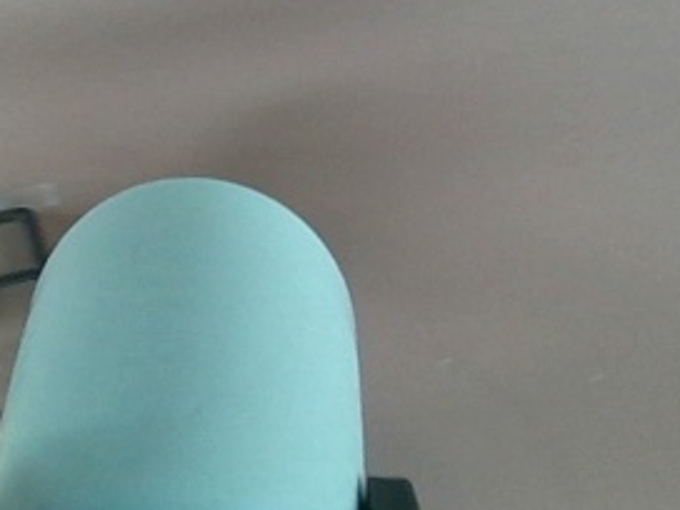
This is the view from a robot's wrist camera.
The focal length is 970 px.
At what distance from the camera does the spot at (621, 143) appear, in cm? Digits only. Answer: 40.7
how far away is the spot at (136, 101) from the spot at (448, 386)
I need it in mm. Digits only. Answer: 187
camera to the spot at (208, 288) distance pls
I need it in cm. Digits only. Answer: 15.9
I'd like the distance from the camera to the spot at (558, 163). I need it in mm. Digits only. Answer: 408
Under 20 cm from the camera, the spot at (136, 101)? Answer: no
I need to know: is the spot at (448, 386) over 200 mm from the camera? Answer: yes
